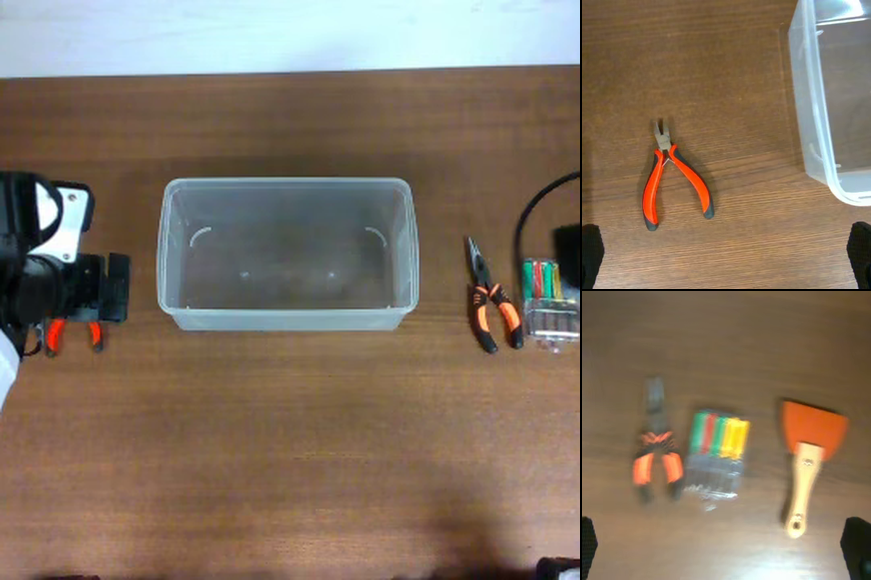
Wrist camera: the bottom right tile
How big is the gap between the gripper tips and the wooden handle near (807, 459), in meters? Leave out the unit. 0.296
